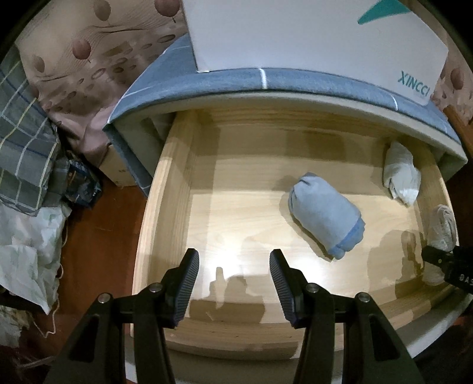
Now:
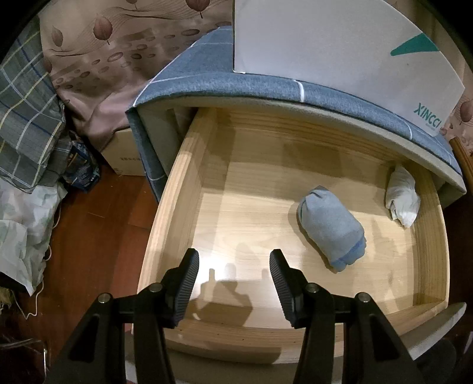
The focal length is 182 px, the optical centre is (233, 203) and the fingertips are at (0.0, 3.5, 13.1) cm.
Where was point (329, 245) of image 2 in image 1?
[323, 233]
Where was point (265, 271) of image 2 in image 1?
[260, 266]
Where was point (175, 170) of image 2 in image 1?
[157, 177]
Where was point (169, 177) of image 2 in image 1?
[152, 184]
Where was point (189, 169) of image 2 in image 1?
[170, 174]
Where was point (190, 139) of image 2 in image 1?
[169, 144]
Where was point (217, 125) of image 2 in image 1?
[200, 126]
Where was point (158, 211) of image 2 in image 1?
[144, 218]
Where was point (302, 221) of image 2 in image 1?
[293, 210]
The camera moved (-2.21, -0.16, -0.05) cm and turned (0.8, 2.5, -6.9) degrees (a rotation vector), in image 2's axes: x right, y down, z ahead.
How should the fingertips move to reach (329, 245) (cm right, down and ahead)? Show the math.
Match in image 1: (323, 233)
Lens distortion: too large to triangulate
Depth by eye ≈ 17.0 cm
Right of the camera ≈ 10.1 cm
Down from the camera ≈ 4.5 cm
Offset = (right, down, depth) − fingertips = (10.1, 4.5, 17.0) − (0.0, 3.5, 13.1) = (10.1, 1.0, 3.9) cm
Between the fingers? no
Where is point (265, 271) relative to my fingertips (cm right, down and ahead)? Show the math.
Match in image 1: (260, 266)
Lens distortion: too large to triangulate
Depth by eye ≈ 18.6 cm
Right of the camera ≈ 3.5 cm
Down from the camera ≈ 7.5 cm
Offset = (right, down, depth) − fingertips = (3.5, 7.5, 18.6) − (0.0, 3.5, 13.1) = (3.5, 4.0, 5.5) cm
Between the fingers? no
